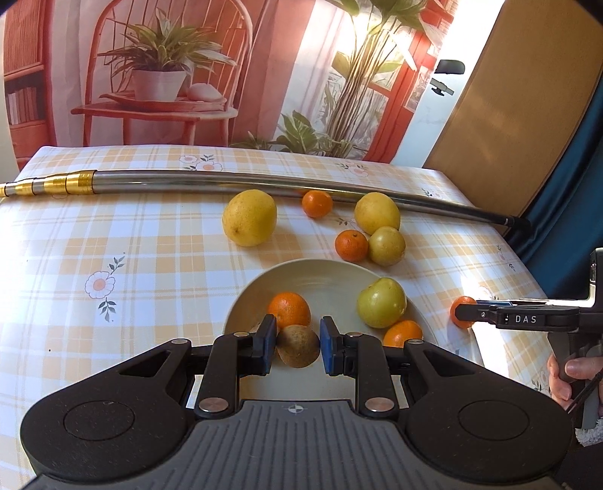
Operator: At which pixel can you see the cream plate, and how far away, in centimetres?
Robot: x=312, y=264, 27 cm
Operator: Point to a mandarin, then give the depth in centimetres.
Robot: x=289, y=309, 22 cm
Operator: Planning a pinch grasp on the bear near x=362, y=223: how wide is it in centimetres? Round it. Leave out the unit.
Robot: not in the image
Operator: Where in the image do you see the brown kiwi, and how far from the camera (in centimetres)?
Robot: x=299, y=346, 14 cm
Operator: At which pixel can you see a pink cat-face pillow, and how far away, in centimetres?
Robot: not found
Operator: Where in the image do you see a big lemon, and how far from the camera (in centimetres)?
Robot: x=249, y=218, 26 cm
